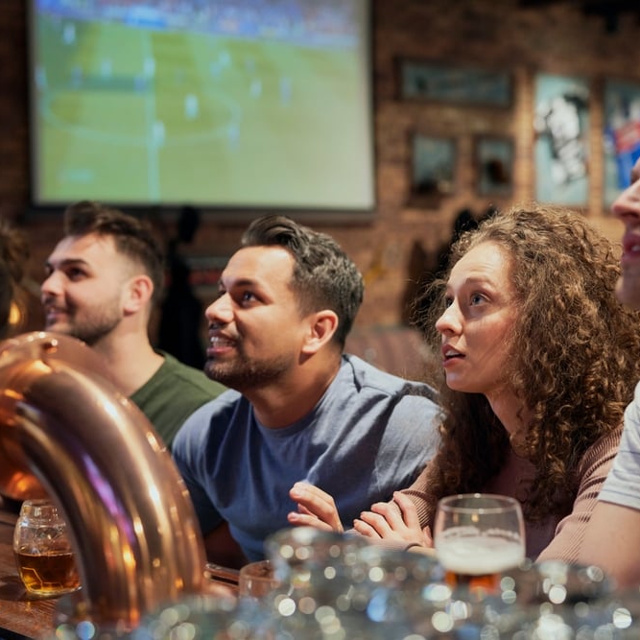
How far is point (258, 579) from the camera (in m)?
1.170
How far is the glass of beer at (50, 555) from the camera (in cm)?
159.8
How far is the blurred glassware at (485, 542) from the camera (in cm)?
103.7
